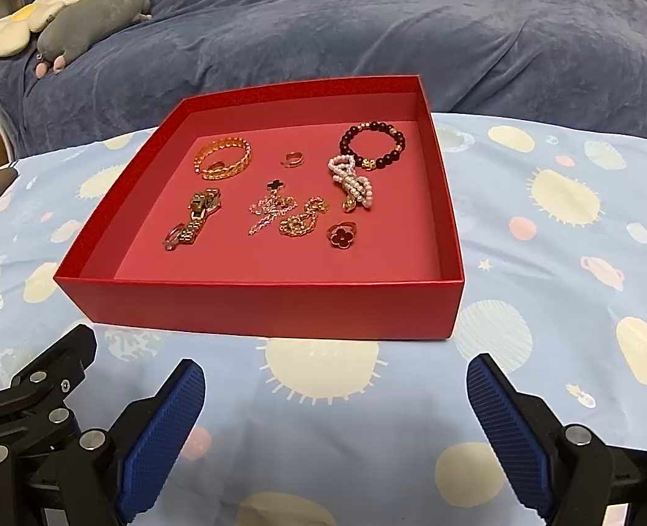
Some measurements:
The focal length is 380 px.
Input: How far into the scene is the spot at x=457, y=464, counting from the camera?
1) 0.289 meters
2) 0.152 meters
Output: 2)
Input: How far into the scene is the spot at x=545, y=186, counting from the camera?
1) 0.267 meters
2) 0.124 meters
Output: 1)
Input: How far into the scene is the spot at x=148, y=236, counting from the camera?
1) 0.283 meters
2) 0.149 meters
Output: 1)
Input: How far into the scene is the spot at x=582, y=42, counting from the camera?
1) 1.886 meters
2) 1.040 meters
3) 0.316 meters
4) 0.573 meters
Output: 4)
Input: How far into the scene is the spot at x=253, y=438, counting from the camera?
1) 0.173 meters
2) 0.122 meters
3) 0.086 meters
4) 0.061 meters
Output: 1)
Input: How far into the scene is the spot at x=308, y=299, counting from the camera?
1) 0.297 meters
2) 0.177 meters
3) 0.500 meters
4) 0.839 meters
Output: 2)
